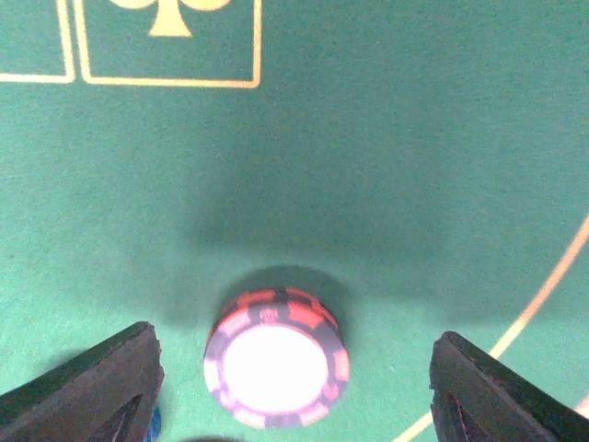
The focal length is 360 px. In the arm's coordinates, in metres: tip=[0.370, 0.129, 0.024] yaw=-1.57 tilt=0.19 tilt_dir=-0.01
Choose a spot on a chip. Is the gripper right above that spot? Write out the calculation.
Chip: pixel (277, 361)
Where the gripper would land: (298, 347)
Offset right in the image ≈ -0.005 m
Offset up in the image ≈ -0.004 m
Image right, in the arm's axes = (cos(yaw), sin(yaw)) = (cos(-1.57), sin(-1.57)) = (0.001, -1.000)
Image up, in the arm's axes = (-sin(yaw), cos(yaw)) = (1.000, 0.001)
Move = offset right * image right + offset up * image up = -0.005 * (0.001, -1.000) + (-0.004) * (1.000, 0.001) = (-0.004, 0.005) m
Target = tip + move = (0.370, 0.129) + (-0.004, 0.005) = (0.366, 0.134) m
Length of the move = sqrt((-0.004)^2 + 0.005^2) = 0.006 m
Lined up (within 0.02 m)? 0.006 < 0.02, so yes
